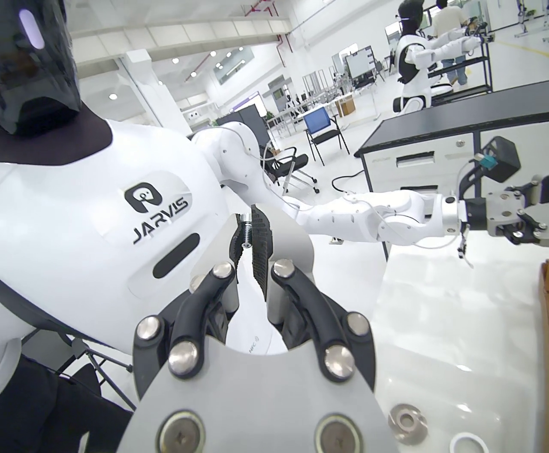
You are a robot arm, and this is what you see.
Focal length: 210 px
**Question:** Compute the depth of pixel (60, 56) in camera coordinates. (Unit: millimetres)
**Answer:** 213 mm from the camera.

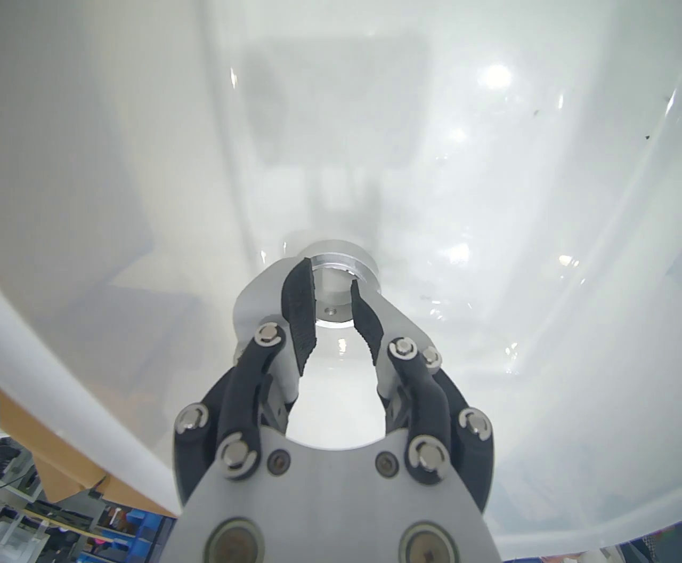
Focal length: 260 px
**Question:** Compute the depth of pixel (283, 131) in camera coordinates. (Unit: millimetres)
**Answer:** 101 mm from the camera.

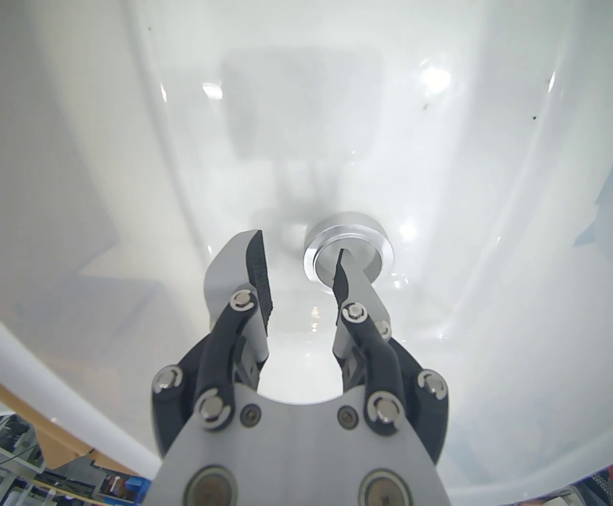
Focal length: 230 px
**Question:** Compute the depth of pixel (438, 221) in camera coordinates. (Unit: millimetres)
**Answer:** 121 mm from the camera.

